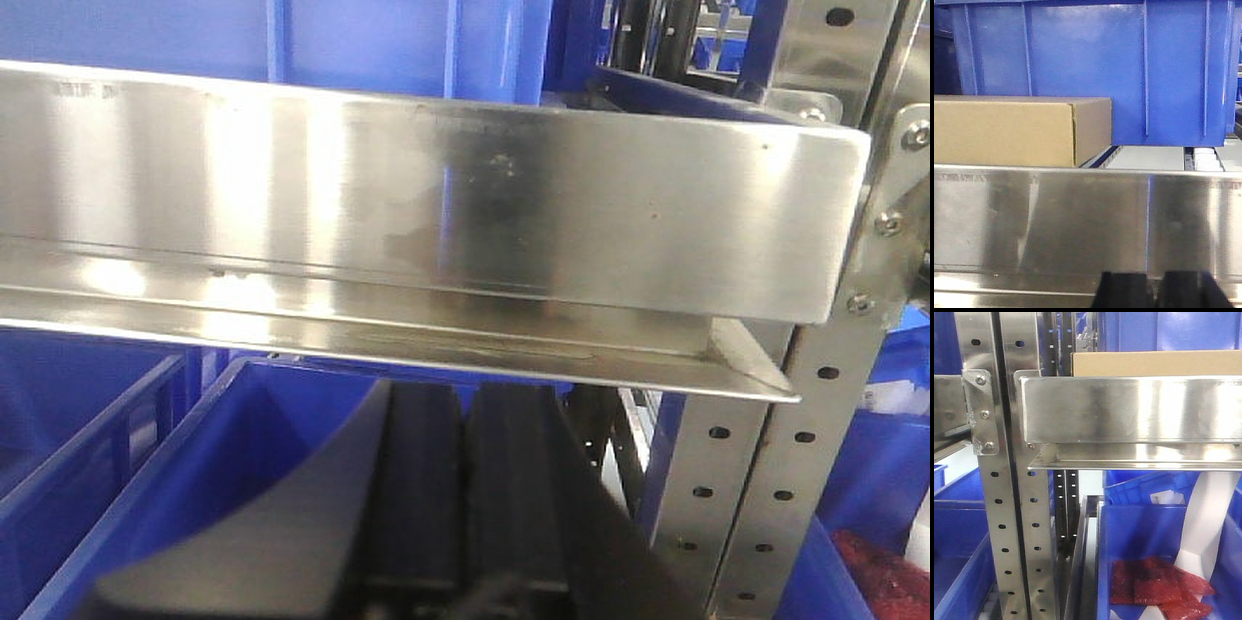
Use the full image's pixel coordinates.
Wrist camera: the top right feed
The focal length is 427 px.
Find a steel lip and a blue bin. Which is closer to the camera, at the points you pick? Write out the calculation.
Steel lip: at (1151, 225), depth ≈ 25.2 cm
Blue bin: at (1095, 63), depth ≈ 45.0 cm
Comparison: 25.2 < 45.0
Closer: steel lip
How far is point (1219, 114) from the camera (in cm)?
44.8
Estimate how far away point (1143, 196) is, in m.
0.25
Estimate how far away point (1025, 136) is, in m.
0.29
